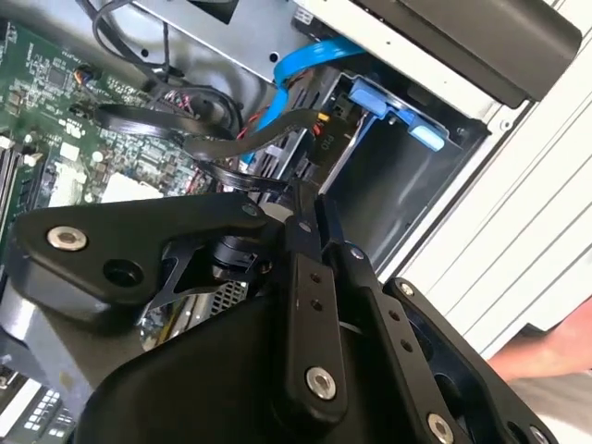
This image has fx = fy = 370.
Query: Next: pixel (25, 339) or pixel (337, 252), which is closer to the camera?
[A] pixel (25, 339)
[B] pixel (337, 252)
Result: A
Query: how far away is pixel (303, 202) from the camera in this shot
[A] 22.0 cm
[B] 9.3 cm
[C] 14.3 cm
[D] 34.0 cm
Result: C
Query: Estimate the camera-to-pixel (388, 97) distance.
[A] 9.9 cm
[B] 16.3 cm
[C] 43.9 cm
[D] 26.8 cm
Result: B
